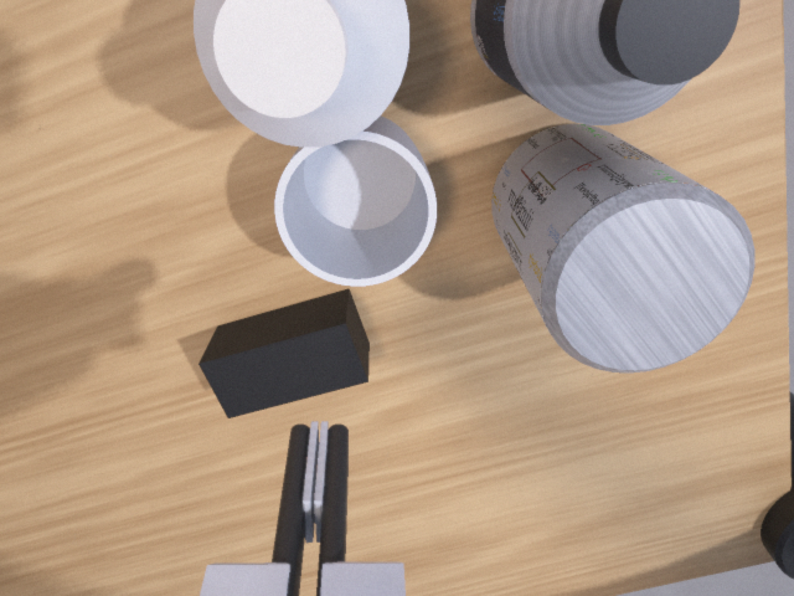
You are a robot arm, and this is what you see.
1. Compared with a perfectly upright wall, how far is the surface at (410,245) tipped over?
about 1°
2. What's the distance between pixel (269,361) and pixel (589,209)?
about 6.9 inches
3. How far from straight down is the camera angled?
about 27°
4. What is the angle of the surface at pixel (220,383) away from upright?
about 90°
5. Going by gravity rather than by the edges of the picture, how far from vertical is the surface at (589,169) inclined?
about 0°
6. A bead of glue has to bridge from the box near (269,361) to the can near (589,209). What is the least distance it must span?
about 3.4 inches
